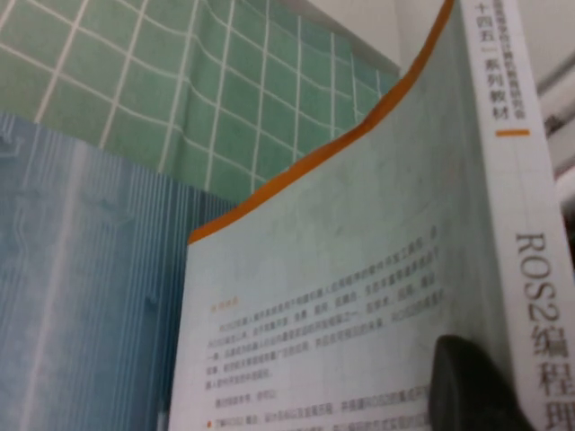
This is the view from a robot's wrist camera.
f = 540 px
Input: How far away does point (345,71) sit from the point where this was shot? Tell me briefly.
Output: 64.2 centimetres, roughly.
Input: Point (16,409) vs point (293,68): is the first one nearer the camera? Reply YES or NO.
Output: YES
Input: Give me the depth of point (113,173). Tell me briefly.
Output: About 35.6 centimetres.
